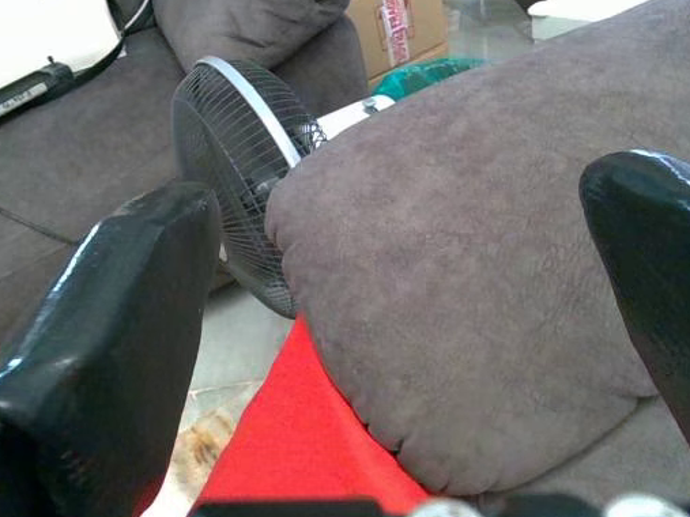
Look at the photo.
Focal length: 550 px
Q1. Can you tell if pixel <438, 170> is more than 510 millimetres away from the camera?
Options: Yes | No
A1. No

Q2. What's the range from the camera to the pillow located at <448, 246>?
Options: 333 millimetres | 703 millimetres
A2. 333 millimetres

Q3. Could you work out the distance between pixel <432, 434> and the pillow located at <448, 246>?
Options: 195 millimetres | 34 millimetres | 61 millimetres | 109 millimetres
A3. 109 millimetres

